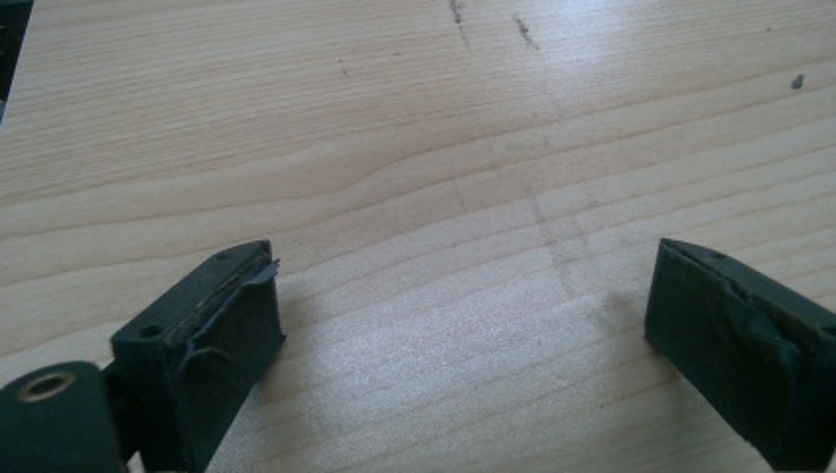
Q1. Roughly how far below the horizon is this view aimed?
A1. 63 degrees

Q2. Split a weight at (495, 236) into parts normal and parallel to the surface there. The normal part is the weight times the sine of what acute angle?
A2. 90 degrees

